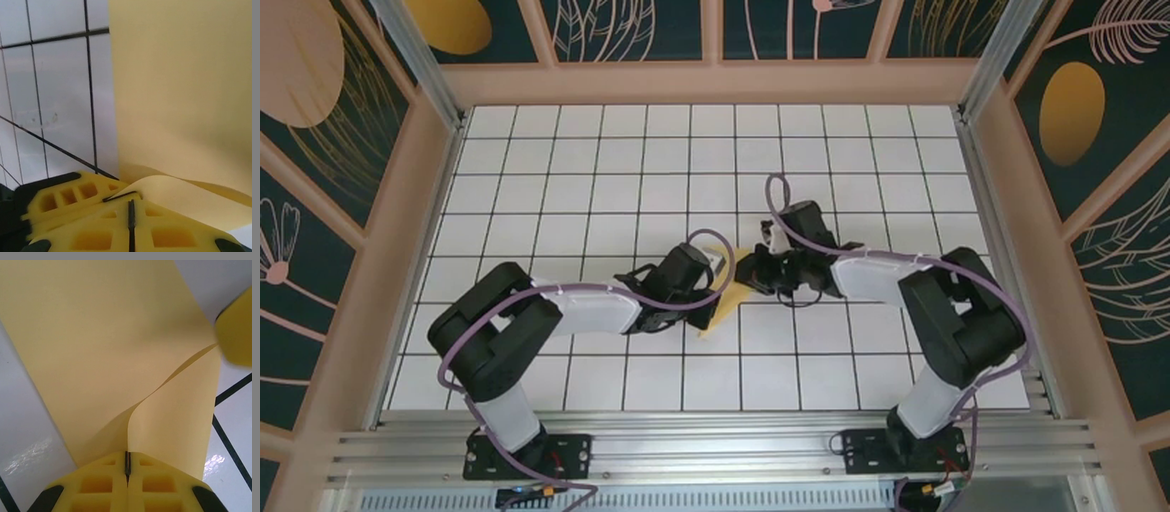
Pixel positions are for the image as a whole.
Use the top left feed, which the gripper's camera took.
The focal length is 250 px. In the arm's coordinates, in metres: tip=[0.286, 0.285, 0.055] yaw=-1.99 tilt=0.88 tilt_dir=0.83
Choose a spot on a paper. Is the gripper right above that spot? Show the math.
Paper: at (208, 83)
Spot straight below the gripper: (198, 179)
Offset right in the picture: about 0.004 m
Offset up in the picture: about 0.048 m
Picture right, in the arm's axes = (cos(yaw), sin(yaw)) = (cos(-1.99), sin(-1.99)) = (-0.407, -0.913)
Picture up, in the arm's axes = (-sin(yaw), cos(yaw)) = (0.913, -0.407)
Move = offset right * picture right + offset up * picture up = 0.004 * (-0.407, -0.913) + 0.048 * (0.913, -0.407) = (0.042, -0.023) m
Target = tip + move = (0.286, 0.285) + (0.042, -0.023) = (0.328, 0.262) m
Distance to move = sqrt(0.042^2 + (-0.023)^2) = 0.048 m
Lined up (within 0.02 m)? 0.048 >= 0.02, so no
